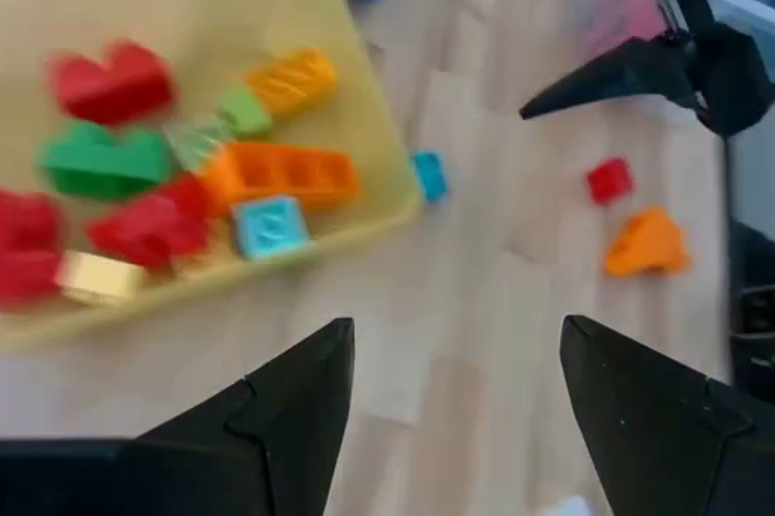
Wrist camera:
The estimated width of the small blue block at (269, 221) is 3.8 cm.
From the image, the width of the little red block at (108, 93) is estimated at 3.8 cm.
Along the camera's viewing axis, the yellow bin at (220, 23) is 35.9 cm out.
